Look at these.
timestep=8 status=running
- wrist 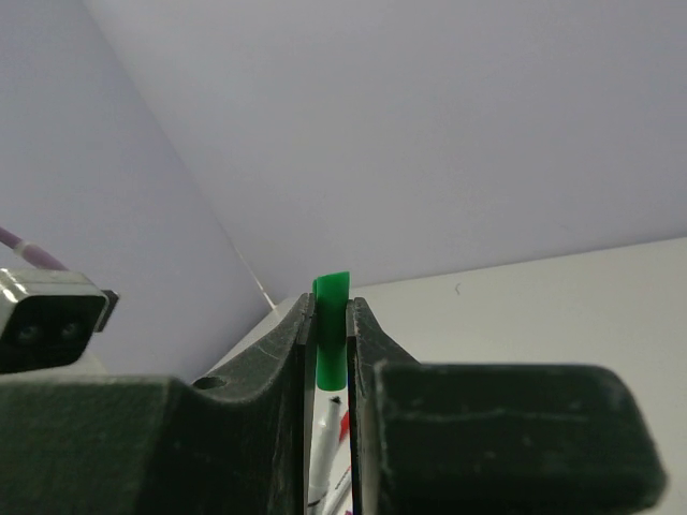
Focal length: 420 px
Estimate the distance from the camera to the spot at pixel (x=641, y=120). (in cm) 50.5
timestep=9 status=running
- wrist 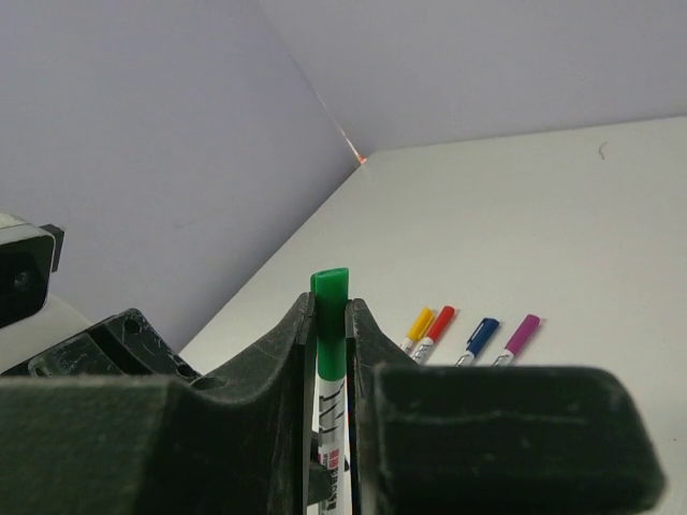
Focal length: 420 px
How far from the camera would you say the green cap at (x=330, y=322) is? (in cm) 14.3
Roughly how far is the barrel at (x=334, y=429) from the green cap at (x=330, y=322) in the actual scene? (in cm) 4.5
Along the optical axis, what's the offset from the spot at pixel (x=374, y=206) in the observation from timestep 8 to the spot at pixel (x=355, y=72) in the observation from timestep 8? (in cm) -11.7
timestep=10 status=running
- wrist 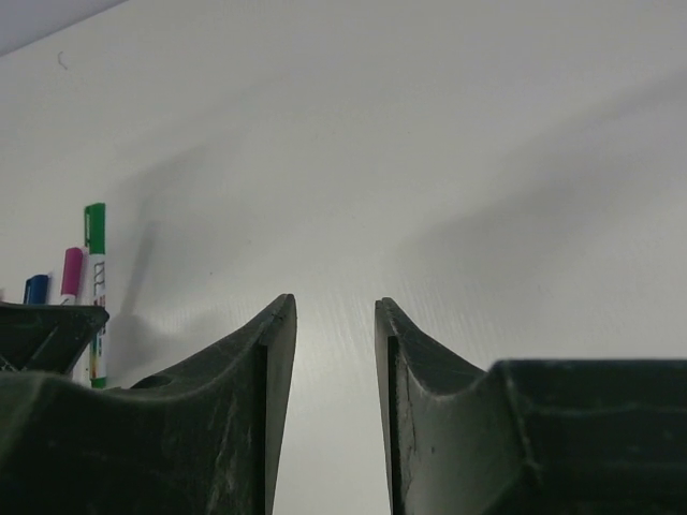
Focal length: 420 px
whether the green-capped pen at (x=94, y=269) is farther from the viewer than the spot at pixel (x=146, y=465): Yep.
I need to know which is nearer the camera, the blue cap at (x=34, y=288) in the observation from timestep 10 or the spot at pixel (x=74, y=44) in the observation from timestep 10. blue cap at (x=34, y=288) in the observation from timestep 10
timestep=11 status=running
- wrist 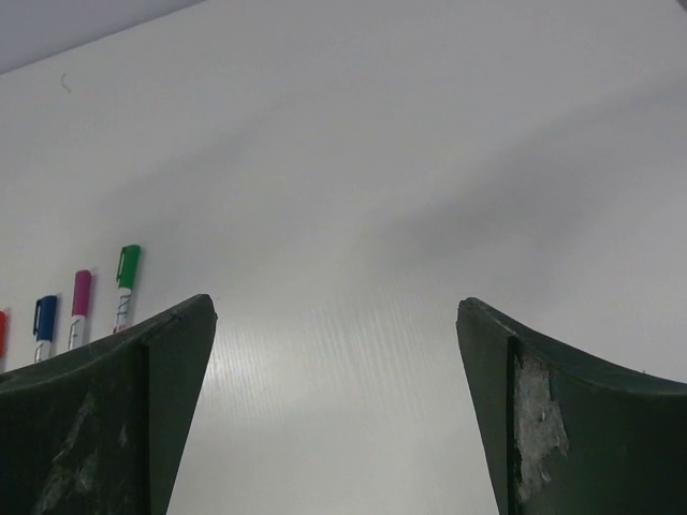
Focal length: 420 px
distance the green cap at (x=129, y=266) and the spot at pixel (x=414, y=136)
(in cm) 27.8
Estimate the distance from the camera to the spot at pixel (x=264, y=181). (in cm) 38.6
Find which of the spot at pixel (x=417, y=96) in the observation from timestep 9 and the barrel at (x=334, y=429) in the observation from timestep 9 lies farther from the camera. spot at pixel (x=417, y=96) in the observation from timestep 9
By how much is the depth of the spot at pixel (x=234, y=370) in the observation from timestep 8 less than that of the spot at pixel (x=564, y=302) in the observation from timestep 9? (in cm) 30.0
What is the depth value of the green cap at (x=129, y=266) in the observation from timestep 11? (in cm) 37.1
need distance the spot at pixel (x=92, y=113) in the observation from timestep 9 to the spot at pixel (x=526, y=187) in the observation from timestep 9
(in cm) 63.5
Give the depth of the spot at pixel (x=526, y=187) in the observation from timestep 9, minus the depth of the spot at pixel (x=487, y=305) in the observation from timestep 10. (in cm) 27.3
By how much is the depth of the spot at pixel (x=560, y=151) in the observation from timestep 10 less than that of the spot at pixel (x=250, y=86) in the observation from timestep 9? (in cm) 49.3
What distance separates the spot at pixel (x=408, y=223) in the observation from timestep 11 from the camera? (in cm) 34.4
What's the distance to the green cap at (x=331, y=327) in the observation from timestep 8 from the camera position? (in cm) 14.7
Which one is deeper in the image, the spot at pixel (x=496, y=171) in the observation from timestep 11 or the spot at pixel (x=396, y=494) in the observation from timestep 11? spot at pixel (x=496, y=171) in the observation from timestep 11
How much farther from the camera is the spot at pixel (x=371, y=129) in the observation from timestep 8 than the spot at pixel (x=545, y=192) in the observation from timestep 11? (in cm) 35.0
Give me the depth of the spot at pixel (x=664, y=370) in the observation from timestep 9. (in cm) 29.7
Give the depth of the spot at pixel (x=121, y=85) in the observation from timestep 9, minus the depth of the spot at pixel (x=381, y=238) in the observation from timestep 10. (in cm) 35.6
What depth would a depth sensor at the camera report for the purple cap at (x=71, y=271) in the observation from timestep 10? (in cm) 34.7
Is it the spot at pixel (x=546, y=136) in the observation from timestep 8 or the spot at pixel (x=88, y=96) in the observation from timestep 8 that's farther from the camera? spot at pixel (x=88, y=96) in the observation from timestep 8
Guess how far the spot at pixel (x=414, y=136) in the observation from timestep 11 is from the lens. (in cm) 37.4
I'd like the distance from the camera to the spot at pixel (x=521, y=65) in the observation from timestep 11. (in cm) 38.2
